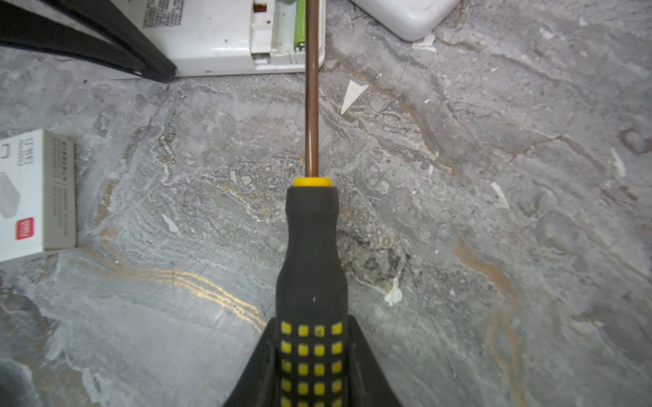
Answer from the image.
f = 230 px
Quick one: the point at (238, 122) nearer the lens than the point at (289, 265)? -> nope
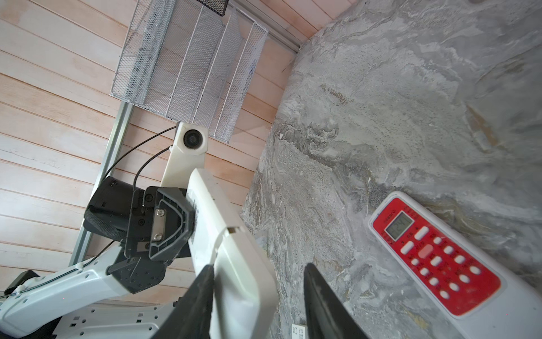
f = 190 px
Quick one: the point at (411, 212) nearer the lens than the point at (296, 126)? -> yep
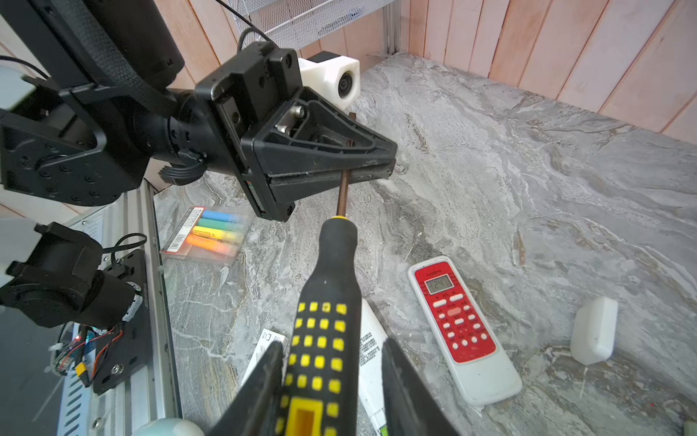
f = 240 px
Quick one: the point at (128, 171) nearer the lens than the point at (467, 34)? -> yep
